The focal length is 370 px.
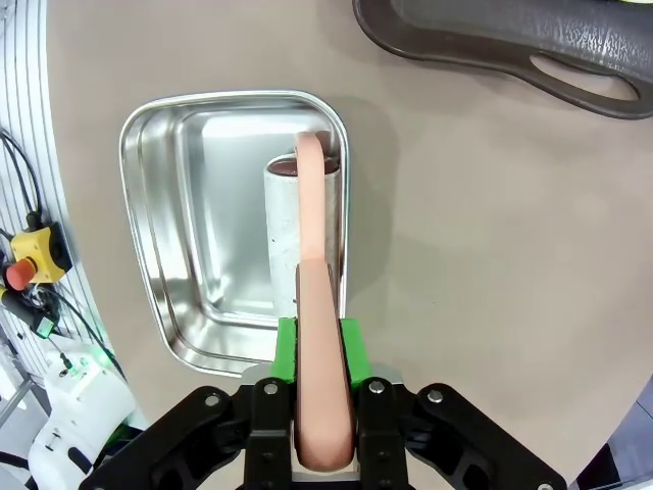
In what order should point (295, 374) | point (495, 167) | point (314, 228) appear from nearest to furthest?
point (295, 374)
point (314, 228)
point (495, 167)

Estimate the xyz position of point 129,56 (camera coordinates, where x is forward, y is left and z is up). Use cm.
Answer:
(20.5, 13.8, 13.5)

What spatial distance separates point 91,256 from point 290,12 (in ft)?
0.845

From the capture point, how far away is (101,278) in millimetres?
293

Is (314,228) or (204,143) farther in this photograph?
(204,143)

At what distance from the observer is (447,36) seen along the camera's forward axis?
17.4cm

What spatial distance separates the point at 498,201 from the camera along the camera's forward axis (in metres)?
0.224

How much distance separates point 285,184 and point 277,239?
1.30 inches

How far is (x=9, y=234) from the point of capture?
0.471m

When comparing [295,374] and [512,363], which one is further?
[512,363]

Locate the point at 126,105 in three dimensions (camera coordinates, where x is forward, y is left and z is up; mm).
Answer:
(221, 144, 104)

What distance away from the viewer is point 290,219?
19.6 centimetres

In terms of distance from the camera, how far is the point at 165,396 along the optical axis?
0.356m

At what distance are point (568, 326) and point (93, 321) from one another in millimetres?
658

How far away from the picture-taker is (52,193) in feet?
1.401

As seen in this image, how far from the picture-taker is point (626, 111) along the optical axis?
150mm

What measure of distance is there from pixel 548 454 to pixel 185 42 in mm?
546

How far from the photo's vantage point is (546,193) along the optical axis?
0.217 metres

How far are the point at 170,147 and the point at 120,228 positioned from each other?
9.3 cm

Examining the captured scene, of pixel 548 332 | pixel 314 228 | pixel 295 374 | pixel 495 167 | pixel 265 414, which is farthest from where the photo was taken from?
pixel 548 332

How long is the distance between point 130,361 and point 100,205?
0.570ft

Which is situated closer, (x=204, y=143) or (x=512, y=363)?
(x=204, y=143)

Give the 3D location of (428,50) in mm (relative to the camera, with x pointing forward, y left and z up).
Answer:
(167, -52, 104)
